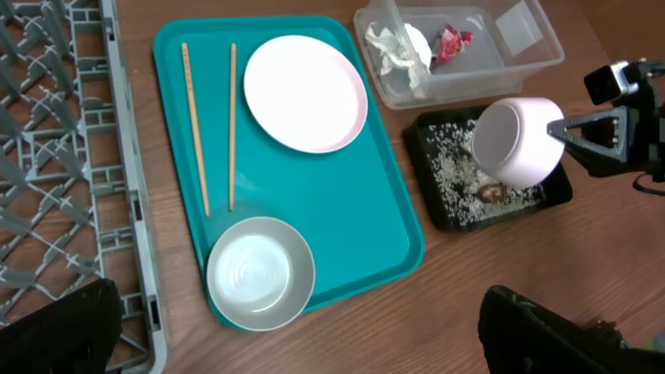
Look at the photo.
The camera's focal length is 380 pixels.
Would the dish rack at (39, 229) sit on the right once the photo is rotated through 180 degrees? yes
Where would you grab the dish rack at (39, 229), its left or right side, to pull it out toward the nearest side edge of the image? left
